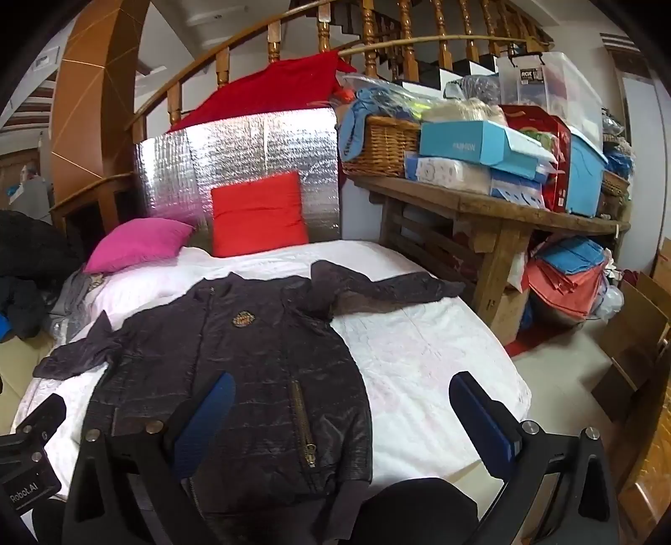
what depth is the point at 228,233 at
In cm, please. 97.0 cm.
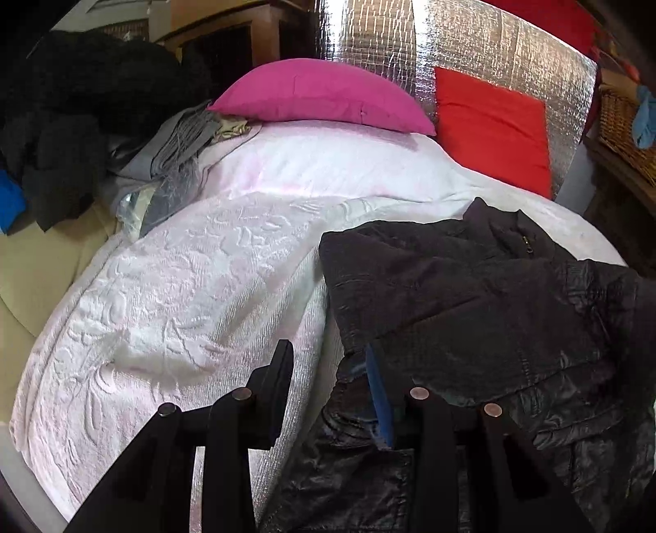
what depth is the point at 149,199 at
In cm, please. 33.1 cm.
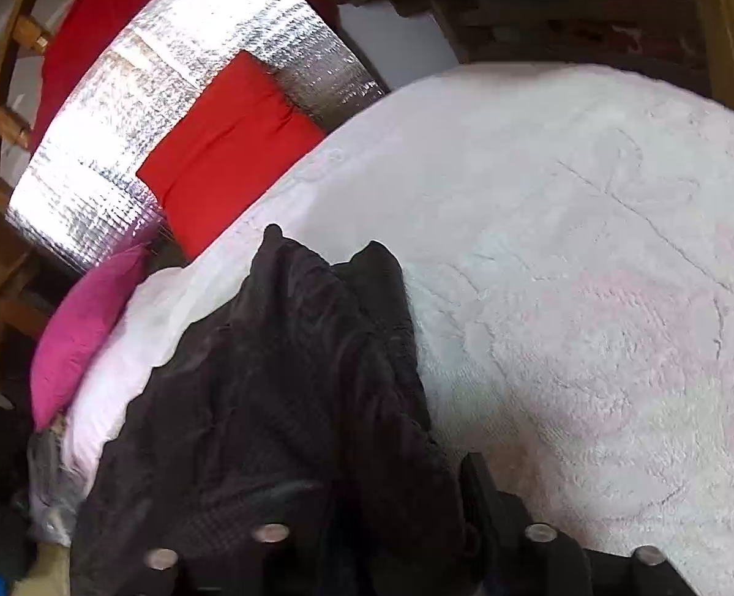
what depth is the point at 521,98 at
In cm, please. 30.6 cm.
